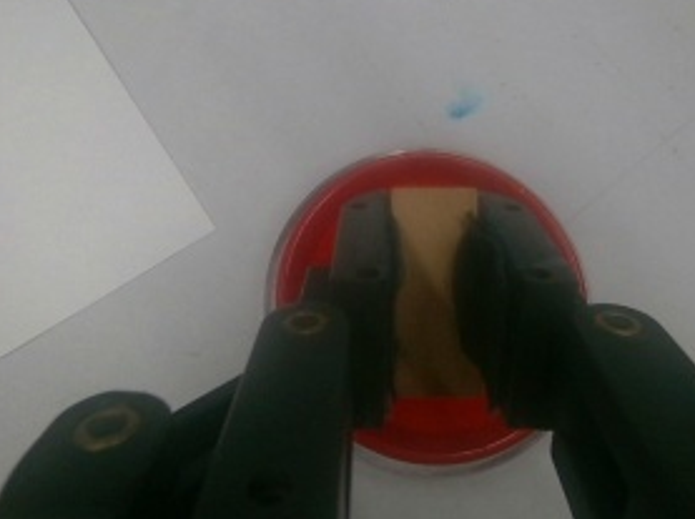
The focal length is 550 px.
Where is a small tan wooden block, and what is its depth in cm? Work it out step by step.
Position in the image: (435, 372)
Endpoints: (436, 188), (439, 394)
Size in pixels = sqrt((439 - 436)^2 + (394 - 188)^2) = 206 px
Physical size ≈ 3.6 cm
Distance from the camera = focal length * physical size / size in pixels = 550 * 3.6 / 206 = 9.6 cm
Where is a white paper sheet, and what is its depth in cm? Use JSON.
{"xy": [26, 199], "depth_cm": 14.2}
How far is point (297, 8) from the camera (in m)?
0.17
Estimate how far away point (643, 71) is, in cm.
17.8
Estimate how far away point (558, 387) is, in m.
0.07
